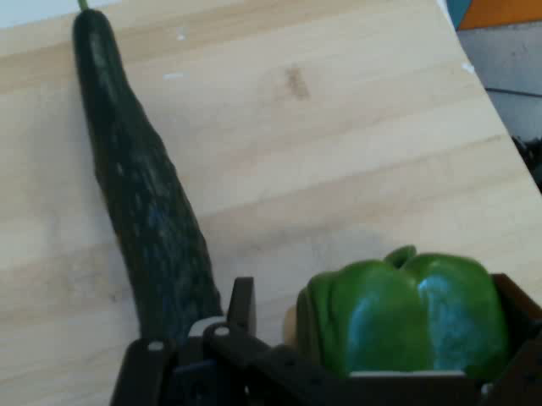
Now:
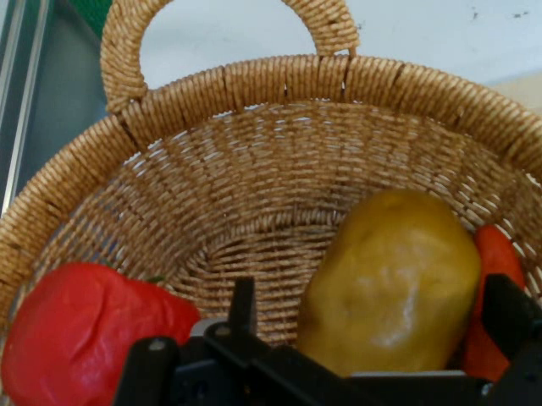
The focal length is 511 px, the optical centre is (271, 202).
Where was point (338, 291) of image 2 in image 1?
out of view
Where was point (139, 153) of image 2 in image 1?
out of view
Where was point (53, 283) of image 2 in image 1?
out of view
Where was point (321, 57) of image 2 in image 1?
out of view
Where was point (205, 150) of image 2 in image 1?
out of view
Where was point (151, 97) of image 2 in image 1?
out of view
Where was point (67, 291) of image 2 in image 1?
out of view
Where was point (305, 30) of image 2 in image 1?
out of view
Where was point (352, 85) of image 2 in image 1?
out of view
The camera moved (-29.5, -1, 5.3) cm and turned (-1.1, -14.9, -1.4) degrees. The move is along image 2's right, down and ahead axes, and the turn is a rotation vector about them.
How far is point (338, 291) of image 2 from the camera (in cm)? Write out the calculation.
Match in image 1: out of view, so can't triangulate
Estimated depth ≈ 18.5 cm
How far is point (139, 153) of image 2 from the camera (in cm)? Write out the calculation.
Match in image 1: out of view, so can't triangulate
Estimated depth ≈ 23.5 cm
